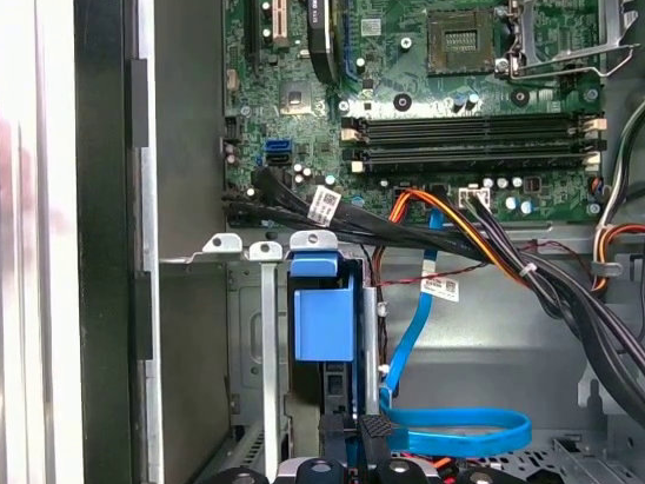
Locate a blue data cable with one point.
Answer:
(454, 431)

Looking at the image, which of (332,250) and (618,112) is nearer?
(332,250)

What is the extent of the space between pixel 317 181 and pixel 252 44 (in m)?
0.102

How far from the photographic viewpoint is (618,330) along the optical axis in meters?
0.218

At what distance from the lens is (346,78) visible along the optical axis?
308mm

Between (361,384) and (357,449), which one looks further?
(361,384)

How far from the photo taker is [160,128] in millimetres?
178

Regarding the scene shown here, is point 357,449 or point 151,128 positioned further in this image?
point 151,128

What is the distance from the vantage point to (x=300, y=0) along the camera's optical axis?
12.46 inches

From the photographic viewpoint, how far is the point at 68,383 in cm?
35.0

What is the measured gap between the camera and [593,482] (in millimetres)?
246

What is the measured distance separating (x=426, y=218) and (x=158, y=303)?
0.185m

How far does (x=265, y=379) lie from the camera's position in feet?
0.574

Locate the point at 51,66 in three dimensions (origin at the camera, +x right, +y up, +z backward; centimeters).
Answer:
(-20.8, 13.4, -35.8)

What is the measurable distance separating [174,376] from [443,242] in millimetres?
153

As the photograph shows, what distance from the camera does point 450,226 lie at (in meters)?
0.266

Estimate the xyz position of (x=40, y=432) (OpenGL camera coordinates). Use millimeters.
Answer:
(-217, -147, -351)

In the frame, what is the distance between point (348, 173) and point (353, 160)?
14 millimetres
